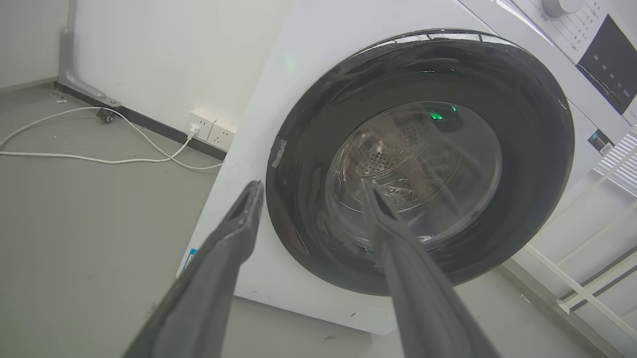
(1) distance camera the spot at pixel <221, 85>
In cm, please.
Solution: 93
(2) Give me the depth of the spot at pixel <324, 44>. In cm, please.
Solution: 32
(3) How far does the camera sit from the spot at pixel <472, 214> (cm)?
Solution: 47
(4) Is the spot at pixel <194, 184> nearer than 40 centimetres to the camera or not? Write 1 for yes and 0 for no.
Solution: 0
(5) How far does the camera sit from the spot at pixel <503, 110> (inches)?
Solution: 14
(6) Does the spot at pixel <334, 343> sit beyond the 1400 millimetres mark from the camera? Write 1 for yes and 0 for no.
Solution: 0
